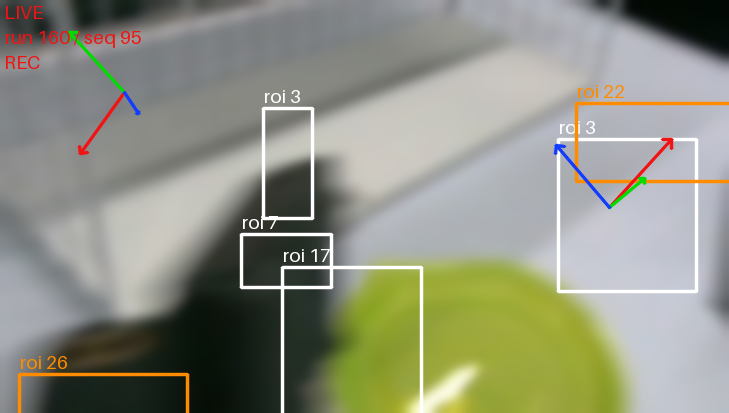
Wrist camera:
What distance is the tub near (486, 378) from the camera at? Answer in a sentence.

The image puts the tub near (486, 378) at a depth of 0.249 meters.

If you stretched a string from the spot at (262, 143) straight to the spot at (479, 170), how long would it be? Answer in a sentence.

The direct distance between the spot at (262, 143) and the spot at (479, 170) works out to 0.136 meters.

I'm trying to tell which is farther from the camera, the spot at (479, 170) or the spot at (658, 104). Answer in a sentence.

Depth comparison of the spot at (479, 170) and the spot at (658, 104): the farther is the spot at (658, 104).

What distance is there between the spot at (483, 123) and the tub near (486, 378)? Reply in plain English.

Straight-line distance, the spot at (483, 123) to the tub near (486, 378): 0.256 meters.

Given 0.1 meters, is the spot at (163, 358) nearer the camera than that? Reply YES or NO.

YES

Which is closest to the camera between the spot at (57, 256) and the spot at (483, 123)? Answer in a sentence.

The spot at (57, 256) and the spot at (483, 123) differ in depth, and the closer of them is the spot at (57, 256).

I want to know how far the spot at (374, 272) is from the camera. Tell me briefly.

The spot at (374, 272) is at a depth of 0.281 meters.

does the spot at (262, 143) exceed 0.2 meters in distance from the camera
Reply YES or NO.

YES

